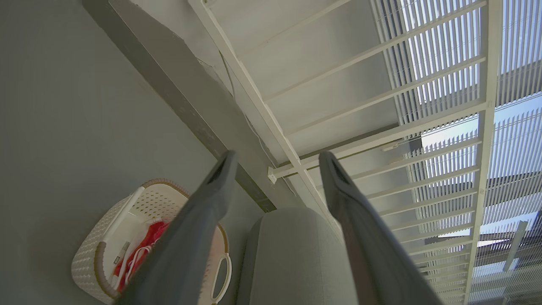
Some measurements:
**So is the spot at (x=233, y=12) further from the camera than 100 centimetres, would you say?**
no

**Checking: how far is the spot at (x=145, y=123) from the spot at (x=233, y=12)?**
51.4 centimetres

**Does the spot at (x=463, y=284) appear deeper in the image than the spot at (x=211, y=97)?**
yes

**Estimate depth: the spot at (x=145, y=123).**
60.5 centimetres

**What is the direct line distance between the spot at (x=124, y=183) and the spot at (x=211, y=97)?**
47.2 centimetres

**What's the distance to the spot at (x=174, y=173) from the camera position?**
63.6 centimetres

